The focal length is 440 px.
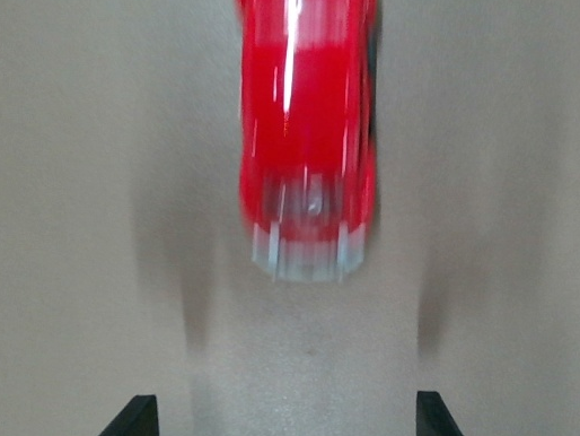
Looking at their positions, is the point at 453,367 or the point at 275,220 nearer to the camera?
the point at 275,220

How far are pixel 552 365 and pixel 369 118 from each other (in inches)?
4.59

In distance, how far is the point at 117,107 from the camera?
166 millimetres

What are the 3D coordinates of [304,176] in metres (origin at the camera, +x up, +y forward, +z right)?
(0.012, 0.132, 0.004)

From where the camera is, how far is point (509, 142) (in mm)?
152

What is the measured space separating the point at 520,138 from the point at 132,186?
0.143 m

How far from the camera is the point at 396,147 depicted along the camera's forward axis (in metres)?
0.157

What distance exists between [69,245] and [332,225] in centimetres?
10.4

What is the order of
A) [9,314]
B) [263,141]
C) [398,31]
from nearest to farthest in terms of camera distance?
[263,141], [398,31], [9,314]

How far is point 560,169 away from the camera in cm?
15.1

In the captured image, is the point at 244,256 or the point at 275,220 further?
the point at 244,256

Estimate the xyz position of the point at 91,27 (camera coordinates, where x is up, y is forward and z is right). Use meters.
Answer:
(0.068, 0.164, -0.071)

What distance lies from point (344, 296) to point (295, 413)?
0.052m

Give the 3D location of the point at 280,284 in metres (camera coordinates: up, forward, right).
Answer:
(-0.025, 0.166, -0.003)

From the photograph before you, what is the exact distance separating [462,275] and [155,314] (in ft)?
0.389

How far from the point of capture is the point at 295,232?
0.142m

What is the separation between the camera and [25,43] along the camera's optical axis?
0.167 m

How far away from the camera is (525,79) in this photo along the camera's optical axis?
150 millimetres

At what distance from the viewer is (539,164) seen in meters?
0.152

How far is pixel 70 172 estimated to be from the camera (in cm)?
17.0

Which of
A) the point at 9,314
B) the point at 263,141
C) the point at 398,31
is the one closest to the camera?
the point at 263,141

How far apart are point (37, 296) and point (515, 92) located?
0.196 m
